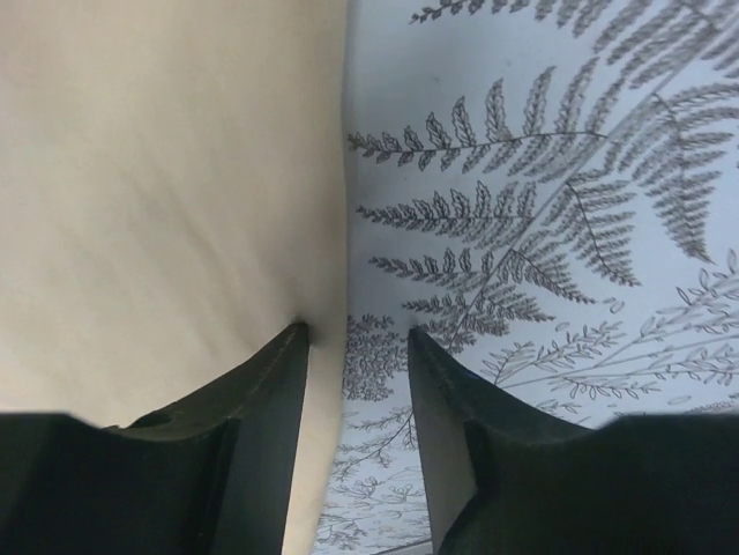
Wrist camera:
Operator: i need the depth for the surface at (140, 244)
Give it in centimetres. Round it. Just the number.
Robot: 13
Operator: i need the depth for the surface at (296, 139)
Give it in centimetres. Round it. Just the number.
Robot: 10
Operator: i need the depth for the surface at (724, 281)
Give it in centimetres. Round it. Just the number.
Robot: 13
